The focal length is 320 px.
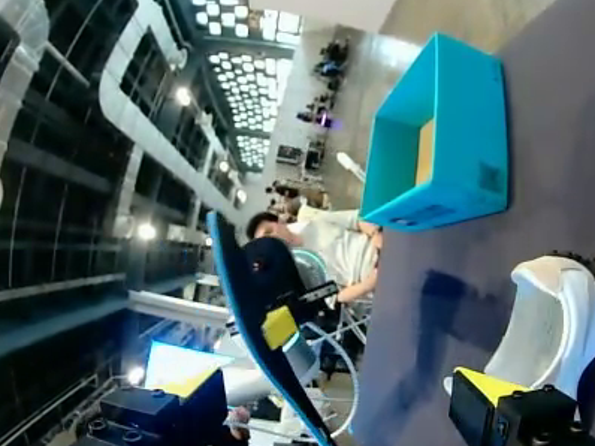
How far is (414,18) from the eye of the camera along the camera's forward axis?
133.93 inches

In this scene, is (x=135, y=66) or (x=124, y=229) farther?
(x=124, y=229)

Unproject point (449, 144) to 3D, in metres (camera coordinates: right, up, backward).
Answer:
(0.211, 0.117, -0.402)

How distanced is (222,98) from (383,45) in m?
4.984

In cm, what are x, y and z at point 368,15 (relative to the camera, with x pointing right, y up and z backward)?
(116.4, 395.2, -490.2)

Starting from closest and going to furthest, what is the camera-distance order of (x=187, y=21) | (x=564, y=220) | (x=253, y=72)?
(x=564, y=220) < (x=187, y=21) < (x=253, y=72)

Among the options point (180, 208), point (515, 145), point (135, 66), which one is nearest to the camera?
point (515, 145)

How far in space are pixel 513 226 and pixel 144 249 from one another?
25.670ft

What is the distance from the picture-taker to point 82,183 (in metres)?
4.907

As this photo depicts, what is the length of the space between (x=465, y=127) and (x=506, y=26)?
6.457 ft

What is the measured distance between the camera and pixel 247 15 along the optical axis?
20.312 ft

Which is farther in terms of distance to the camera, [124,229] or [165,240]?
[165,240]

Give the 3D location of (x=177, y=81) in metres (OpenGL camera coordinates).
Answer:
(-3.116, 3.608, -7.027)

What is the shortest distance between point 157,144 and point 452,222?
24.212 ft

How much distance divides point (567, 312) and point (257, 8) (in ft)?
22.328

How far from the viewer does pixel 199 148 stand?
8.499m

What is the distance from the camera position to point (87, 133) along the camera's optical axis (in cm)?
470.6

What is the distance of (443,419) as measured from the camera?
427mm

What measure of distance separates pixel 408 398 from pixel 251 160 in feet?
27.963

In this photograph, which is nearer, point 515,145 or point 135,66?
point 515,145

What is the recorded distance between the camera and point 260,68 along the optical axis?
25.079 ft

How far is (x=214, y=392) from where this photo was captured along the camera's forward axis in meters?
0.094

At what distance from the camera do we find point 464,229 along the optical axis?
1.692ft
